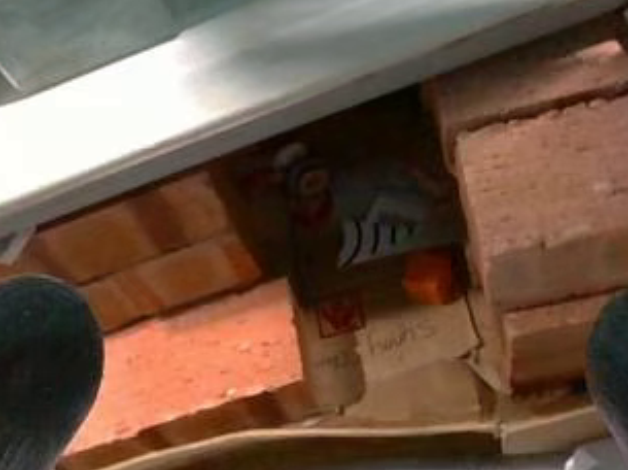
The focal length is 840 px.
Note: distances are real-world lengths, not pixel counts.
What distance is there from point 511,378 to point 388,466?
4.78 inches

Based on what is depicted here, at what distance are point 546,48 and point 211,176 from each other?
0.223 metres

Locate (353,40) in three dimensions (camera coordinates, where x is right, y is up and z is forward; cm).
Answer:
(2.3, 11.3, 49.5)

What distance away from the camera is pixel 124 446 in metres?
0.593

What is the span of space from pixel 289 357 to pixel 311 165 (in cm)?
22.1

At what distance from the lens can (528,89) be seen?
503 mm

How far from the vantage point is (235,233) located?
1.945ft

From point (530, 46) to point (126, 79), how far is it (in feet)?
0.825

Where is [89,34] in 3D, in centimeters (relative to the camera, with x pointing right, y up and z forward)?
(-14.1, 12.6, 52.6)

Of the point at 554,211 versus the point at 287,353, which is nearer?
the point at 554,211

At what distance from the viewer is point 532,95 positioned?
0.501m

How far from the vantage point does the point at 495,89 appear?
0.509 metres

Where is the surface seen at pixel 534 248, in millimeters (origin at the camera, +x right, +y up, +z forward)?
(118, -8, 450)

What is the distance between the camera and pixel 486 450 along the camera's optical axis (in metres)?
0.588

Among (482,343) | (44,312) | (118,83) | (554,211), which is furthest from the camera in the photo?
(482,343)

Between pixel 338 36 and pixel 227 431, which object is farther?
pixel 227 431

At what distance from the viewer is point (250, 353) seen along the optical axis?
0.601m

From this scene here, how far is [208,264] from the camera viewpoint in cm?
60.8

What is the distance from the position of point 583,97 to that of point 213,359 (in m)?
0.308

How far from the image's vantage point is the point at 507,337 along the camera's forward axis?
0.504 m

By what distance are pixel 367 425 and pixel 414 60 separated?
24.5 centimetres

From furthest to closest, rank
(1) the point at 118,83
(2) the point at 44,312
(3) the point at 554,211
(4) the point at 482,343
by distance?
(4) the point at 482,343, (1) the point at 118,83, (3) the point at 554,211, (2) the point at 44,312

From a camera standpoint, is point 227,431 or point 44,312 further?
point 227,431
